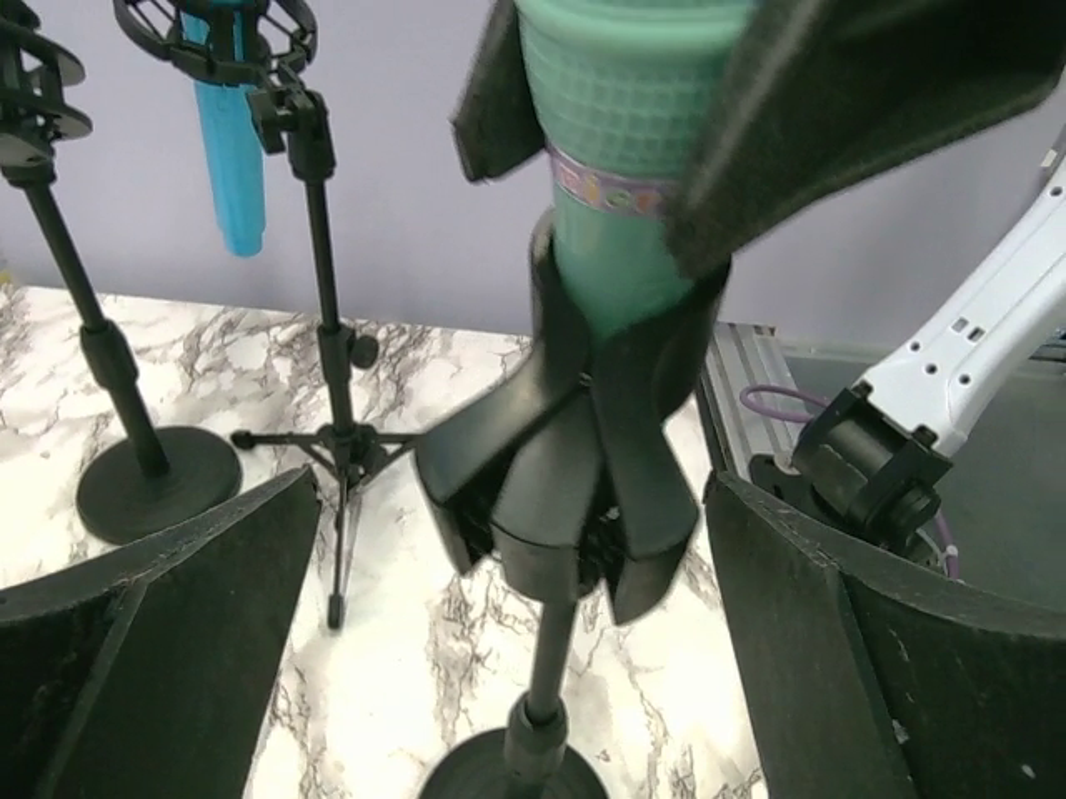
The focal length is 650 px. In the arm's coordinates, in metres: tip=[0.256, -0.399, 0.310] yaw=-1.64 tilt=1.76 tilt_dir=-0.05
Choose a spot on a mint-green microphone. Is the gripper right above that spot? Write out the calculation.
Mint-green microphone: at (623, 74)
Where the gripper would land: (509, 489)
Gap right in the image: about 0.012 m
Gap up in the image: about -0.001 m
Image right, in the arm's axes = (cos(yaw), sin(yaw)) = (cos(-1.64), sin(-1.64)) = (-0.069, -0.998)
Image up, in the arm's axes = (-sin(yaw), cos(yaw)) = (0.998, -0.069)
Move = gap right * image right + gap up * image up = 0.012 * (-0.069, -0.998) + (-0.001) * (0.998, -0.069) = (-0.002, -0.012) m
Goal = tip + move = (0.256, -0.399) + (-0.002, -0.012) = (0.254, -0.411) m
Distance to move = sqrt((-0.002)^2 + (-0.012)^2) = 0.012 m
Lined up (within 0.02 m)? 0.012 < 0.02, so yes
